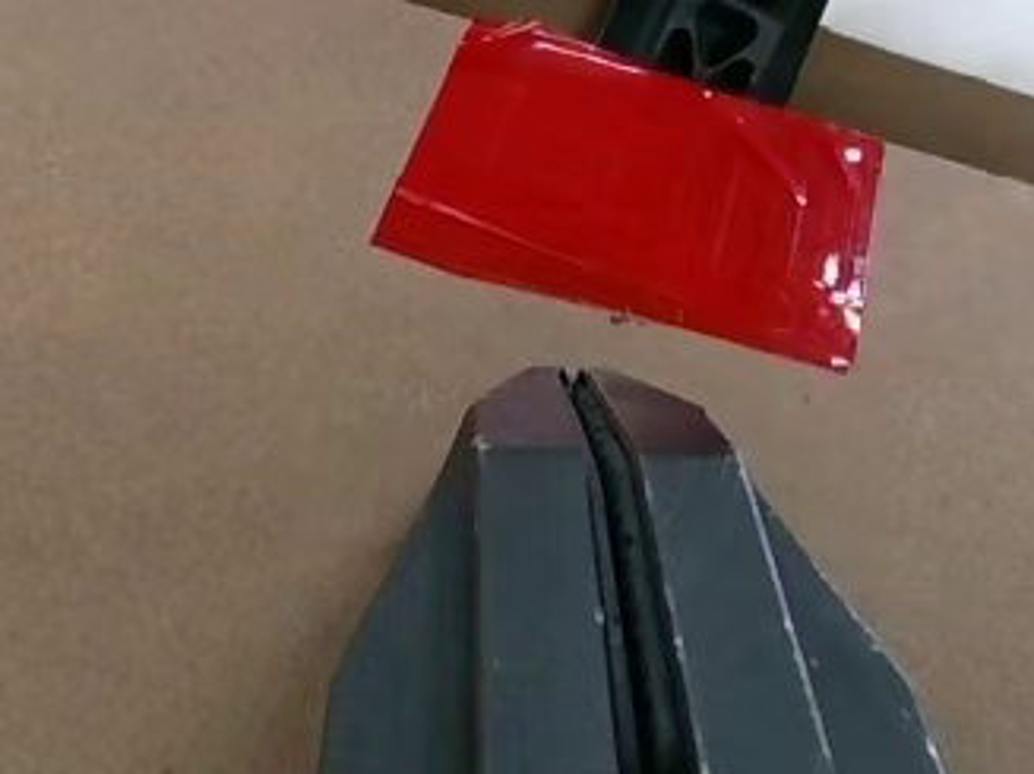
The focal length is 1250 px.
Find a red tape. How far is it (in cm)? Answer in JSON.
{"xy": [577, 172], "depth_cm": 12.0}
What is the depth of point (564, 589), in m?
0.07
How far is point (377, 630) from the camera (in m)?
0.07
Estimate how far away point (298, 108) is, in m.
0.12
